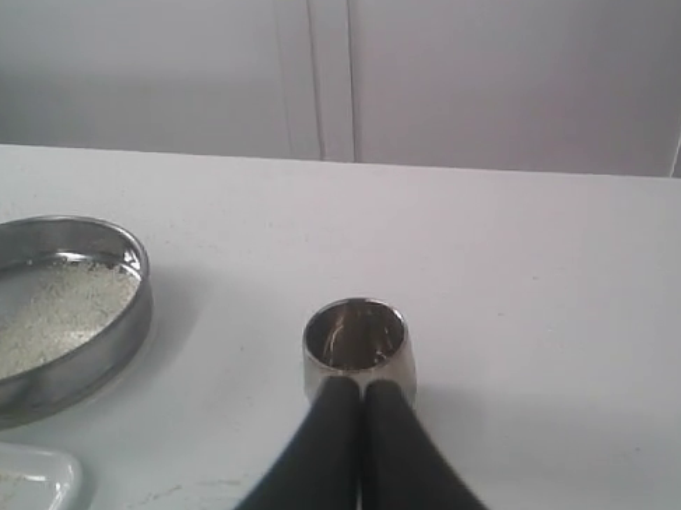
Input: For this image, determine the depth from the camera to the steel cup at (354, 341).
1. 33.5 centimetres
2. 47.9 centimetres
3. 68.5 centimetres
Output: 2.
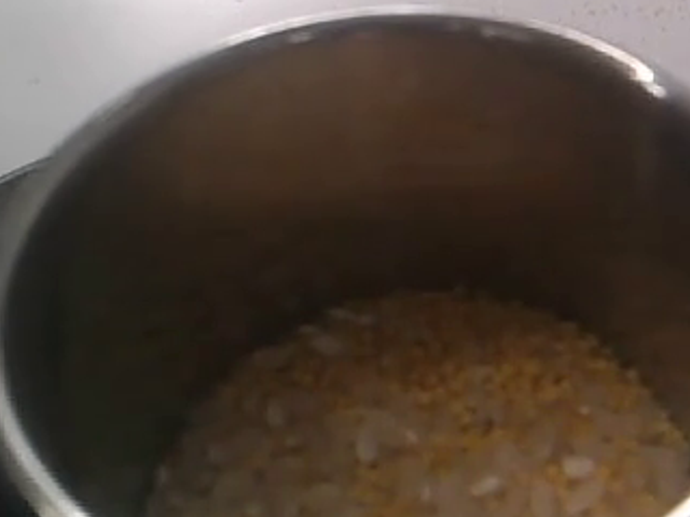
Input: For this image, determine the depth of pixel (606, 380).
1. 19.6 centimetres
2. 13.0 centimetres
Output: 2.
